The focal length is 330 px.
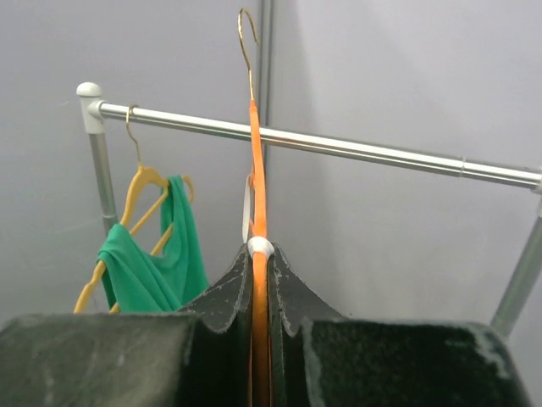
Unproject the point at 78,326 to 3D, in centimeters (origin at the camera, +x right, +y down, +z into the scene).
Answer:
(-2.0, 1.2, 3.3)

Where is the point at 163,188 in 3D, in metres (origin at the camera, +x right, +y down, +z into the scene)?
(-0.171, -0.028, 0.529)

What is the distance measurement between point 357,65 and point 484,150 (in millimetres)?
271

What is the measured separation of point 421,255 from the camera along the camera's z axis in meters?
0.629

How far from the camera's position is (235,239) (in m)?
0.957

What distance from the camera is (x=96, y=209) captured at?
67.3 centimetres

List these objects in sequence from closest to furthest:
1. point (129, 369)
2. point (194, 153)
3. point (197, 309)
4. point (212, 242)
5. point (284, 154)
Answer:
1. point (129, 369)
2. point (197, 309)
3. point (194, 153)
4. point (284, 154)
5. point (212, 242)

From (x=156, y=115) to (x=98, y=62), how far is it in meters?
0.277

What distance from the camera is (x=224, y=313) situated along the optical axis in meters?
0.076

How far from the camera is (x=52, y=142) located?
1.894 feet

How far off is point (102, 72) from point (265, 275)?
622 mm

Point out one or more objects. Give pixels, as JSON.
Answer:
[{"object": "orange hanger", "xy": [257, 178]}]

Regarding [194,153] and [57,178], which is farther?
[194,153]

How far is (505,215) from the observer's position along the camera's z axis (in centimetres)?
50.2

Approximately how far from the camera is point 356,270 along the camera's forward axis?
2.513 ft

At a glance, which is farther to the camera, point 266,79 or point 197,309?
point 266,79

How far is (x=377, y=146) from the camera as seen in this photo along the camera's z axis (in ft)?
1.088

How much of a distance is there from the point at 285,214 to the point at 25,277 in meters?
0.592
